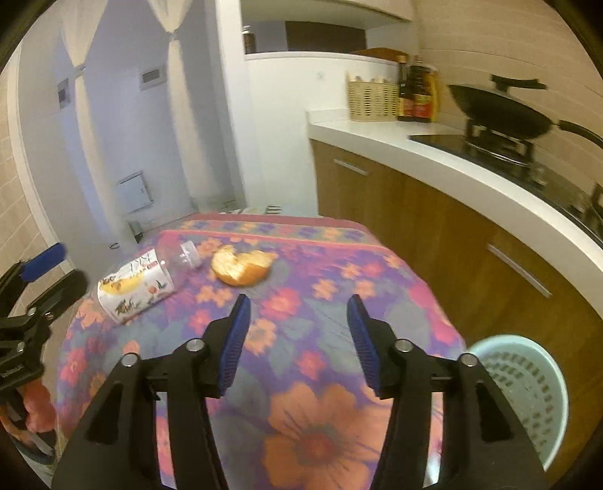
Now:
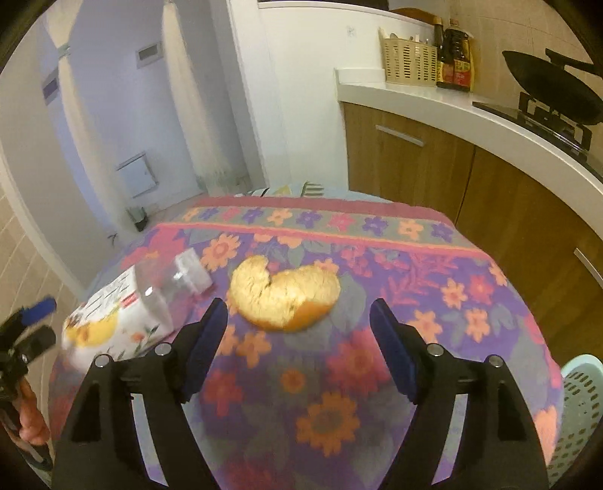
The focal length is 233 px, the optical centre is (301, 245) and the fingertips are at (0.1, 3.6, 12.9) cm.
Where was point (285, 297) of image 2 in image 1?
[241, 265]
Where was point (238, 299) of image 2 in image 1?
[216, 268]
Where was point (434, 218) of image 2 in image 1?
[352, 227]
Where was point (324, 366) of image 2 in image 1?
[260, 305]
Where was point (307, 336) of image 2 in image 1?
[253, 290]
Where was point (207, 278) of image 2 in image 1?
[199, 257]
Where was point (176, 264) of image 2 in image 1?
[182, 248]
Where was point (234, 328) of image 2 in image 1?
[212, 287]
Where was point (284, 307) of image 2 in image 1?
[239, 270]
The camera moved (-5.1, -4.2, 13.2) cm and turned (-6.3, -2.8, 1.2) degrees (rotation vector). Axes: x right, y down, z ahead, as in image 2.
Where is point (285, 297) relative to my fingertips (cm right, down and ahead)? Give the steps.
Match in image 1: (241, 265)
Lens distortion: small
Corrected for the turn = (241, 265) rotated by (6.3, 2.8, -1.2) degrees = (253, 240)
Shift in y = 240 - 297 = -57 px
Pixels from centre = 240 - 245 = -5 px
Depth = (focal length × move down - pixels from centre × move ahead) / shift = (233 × (-4.2) - (-5) × 13.2) / (-57) = (-978.6 - (-66)) / (-57) = -912.6 / (-57) = 16.0 cm
Right of the camera = (x - centre x) × depth / focal length = (285 - 301) × 16.0 / 233 = -1.1 cm
Down from the camera = (y - centre y) × depth / focal length = (297 - 245) × 16.0 / 233 = 3.6 cm
Offset = (right, down, depth) - fingertips = (-1.1, 3.6, 16.0) - (0.1, 3.6, 12.9) = (-1.2, 0.0, 3.1) cm
Between the fingers? no
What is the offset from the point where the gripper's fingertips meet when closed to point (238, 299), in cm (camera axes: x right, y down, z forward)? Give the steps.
Match in image 1: (216, 268)
Lens distortion: small
Corrected for the turn = (216, 268) rotated by (6.3, 2.8, -1.2) degrees = (229, 244)
Shift in y = 244 - 299 = -55 px
Pixels from centre = 244 - 245 = -1 px
Depth = (focal length × move down - pixels from centre × move ahead) / shift = (233 × (-4.2) - (-1) × 13.2) / (-55) = (-978.6 - (-13.2)) / (-55) = -965.4 / (-55) = 17.6 cm
Right of the camera ≈ -4.9 cm
Down from the camera ≈ 4.3 cm
Offset = (right, down, depth) - fingertips = (-4.9, 4.3, 17.6) - (0.1, 3.6, 12.9) = (-5.0, 0.7, 4.7) cm
Between the fingers? no
